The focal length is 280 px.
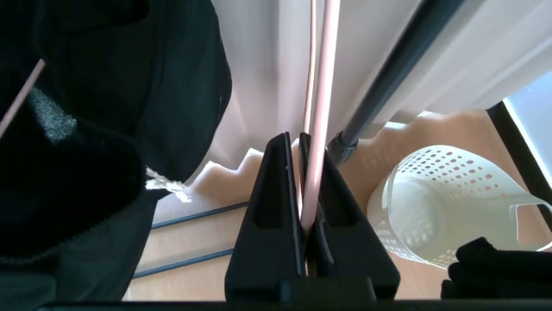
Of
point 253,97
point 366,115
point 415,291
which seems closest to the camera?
point 366,115

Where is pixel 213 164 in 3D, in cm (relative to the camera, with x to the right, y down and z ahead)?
(-25.0, 4.7, 118.5)

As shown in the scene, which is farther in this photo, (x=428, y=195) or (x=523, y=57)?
(x=428, y=195)

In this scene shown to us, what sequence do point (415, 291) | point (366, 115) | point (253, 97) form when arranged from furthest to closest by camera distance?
1. point (415, 291)
2. point (253, 97)
3. point (366, 115)

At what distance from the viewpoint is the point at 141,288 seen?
1.01 m

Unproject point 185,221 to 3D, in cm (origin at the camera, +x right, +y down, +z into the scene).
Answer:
(-34.3, 27.0, 110.6)

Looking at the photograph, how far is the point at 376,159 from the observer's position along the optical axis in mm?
1172

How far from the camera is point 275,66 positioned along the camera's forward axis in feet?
1.82

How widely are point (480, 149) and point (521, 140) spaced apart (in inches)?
5.30

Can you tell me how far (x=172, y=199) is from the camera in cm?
113.0

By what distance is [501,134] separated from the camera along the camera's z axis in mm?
1179

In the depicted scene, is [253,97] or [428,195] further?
[428,195]

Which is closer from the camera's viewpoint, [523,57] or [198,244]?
[523,57]

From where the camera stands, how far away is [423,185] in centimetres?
111.6

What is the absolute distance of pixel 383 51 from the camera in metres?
0.59

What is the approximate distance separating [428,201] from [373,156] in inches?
10.71

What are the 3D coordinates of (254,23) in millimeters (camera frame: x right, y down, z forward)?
(-29, -201, 436)

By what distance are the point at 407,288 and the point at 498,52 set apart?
32.27 inches

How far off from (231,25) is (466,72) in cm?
73.3

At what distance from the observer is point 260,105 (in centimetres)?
72.6

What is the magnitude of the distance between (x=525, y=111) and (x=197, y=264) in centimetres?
138.8

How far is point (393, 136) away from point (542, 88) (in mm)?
520

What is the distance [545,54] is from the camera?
814 millimetres
